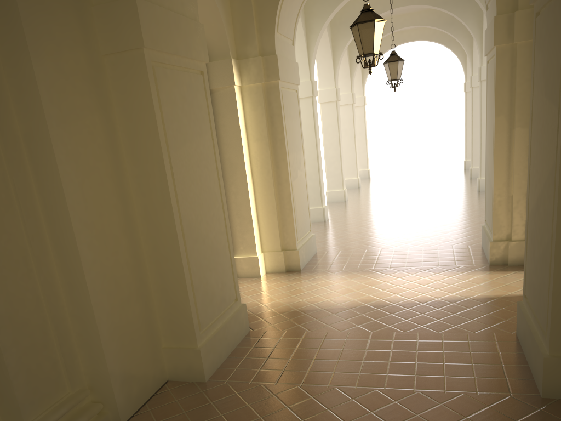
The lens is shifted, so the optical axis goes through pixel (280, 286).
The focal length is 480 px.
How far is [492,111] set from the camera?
8.18 m

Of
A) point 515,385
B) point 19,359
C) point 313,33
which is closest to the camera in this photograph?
point 19,359

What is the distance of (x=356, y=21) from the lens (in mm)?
6509

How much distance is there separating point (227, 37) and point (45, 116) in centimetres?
525

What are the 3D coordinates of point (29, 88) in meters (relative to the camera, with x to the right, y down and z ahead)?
(-2.07, -1.64, 3.96)

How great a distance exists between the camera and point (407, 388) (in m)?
4.96

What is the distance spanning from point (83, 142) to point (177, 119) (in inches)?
45.0

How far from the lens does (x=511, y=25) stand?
24.2 ft

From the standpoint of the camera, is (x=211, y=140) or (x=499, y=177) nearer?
(x=211, y=140)

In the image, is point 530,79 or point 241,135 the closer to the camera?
point 530,79

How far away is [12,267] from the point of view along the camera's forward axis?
4.06m

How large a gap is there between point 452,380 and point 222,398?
8.00 feet

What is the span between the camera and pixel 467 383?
491 cm

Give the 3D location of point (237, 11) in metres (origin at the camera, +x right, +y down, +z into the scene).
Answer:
(-0.75, -4.82, 8.39)

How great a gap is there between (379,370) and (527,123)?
510 cm

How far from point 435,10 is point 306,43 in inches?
339

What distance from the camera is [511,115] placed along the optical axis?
7.80 metres

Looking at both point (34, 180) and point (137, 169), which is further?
point (137, 169)

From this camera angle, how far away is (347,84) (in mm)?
20265

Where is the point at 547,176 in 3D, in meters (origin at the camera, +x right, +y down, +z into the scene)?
(2.42, -1.01, 4.36)

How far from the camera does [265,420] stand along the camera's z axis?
4.70 metres

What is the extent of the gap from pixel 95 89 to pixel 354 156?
17.7 m

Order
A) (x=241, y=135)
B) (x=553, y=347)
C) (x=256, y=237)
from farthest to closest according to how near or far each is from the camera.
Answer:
(x=256, y=237) → (x=241, y=135) → (x=553, y=347)
